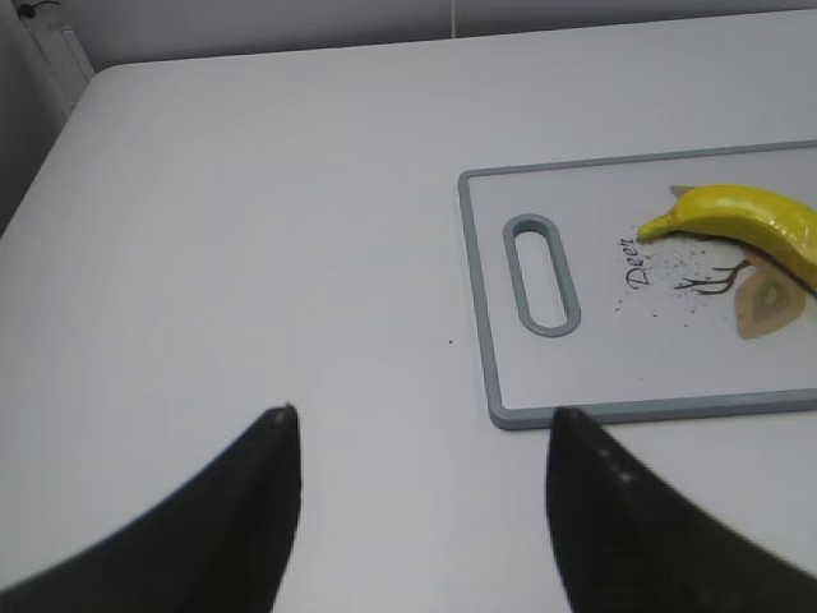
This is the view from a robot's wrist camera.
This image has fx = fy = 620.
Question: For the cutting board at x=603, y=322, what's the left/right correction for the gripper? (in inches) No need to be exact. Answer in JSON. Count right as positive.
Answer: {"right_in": 5}

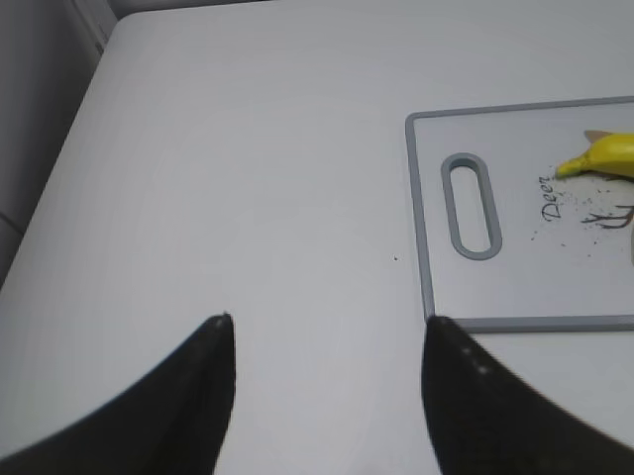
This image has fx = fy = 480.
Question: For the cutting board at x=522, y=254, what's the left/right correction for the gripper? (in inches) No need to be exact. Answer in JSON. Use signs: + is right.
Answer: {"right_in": 6}

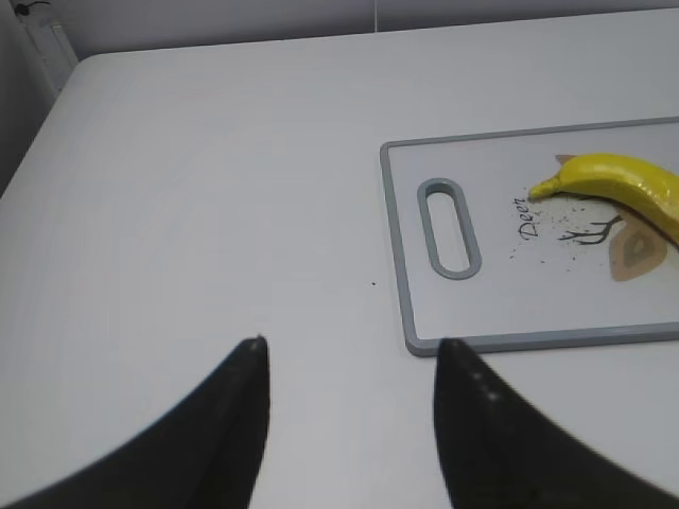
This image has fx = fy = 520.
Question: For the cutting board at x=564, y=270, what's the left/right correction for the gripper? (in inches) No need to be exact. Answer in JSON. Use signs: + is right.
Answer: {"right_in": 6}

